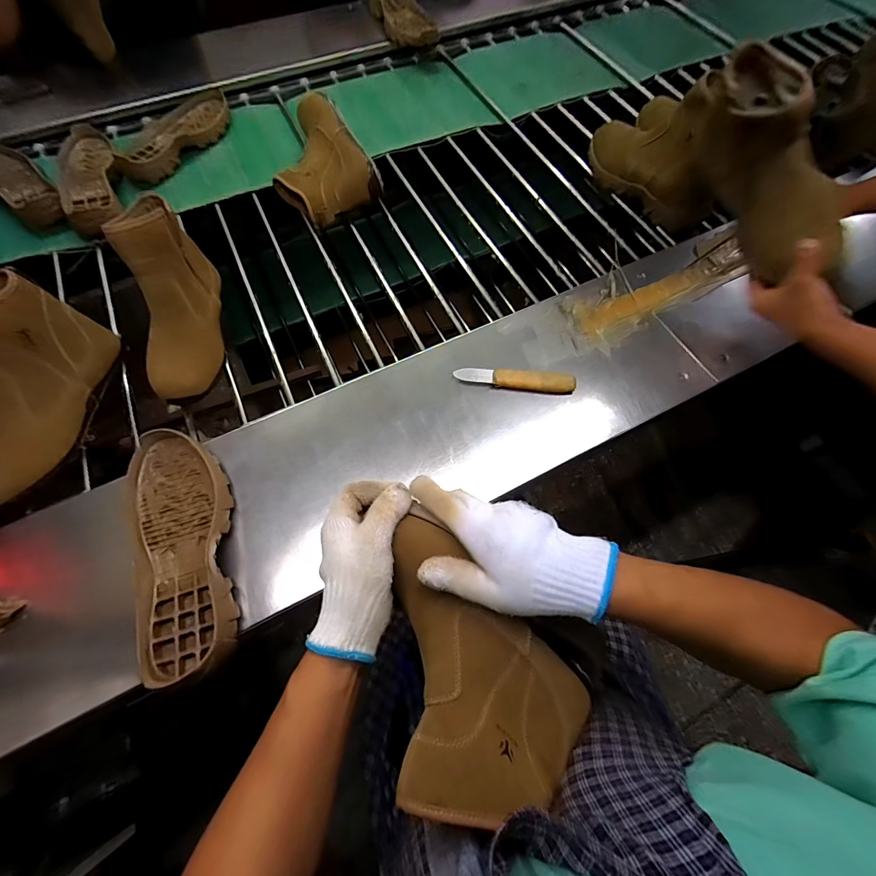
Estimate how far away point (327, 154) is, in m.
0.650
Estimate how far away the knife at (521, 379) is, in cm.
51.8
